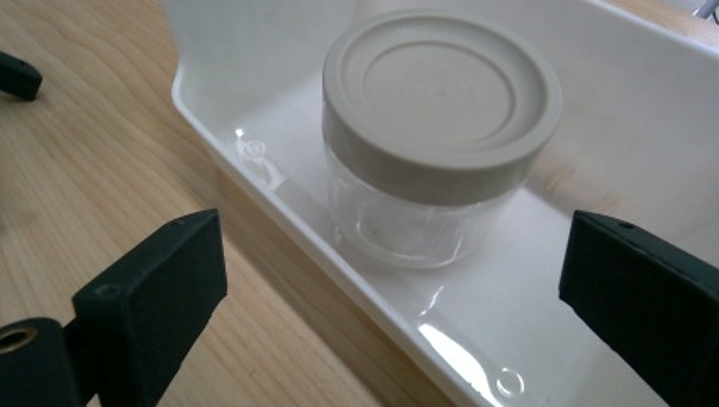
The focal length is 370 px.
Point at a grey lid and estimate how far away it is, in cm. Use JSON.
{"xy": [443, 92], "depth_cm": 12.6}
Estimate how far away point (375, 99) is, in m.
0.121
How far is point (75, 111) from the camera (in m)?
0.232
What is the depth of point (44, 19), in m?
0.283
